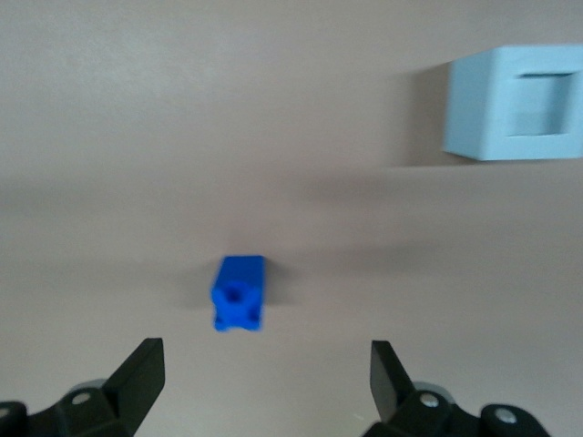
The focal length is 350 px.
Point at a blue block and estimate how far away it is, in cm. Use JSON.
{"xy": [515, 100], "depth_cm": 29.6}
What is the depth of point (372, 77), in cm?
35.2
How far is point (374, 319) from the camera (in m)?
0.432
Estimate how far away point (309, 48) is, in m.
0.342
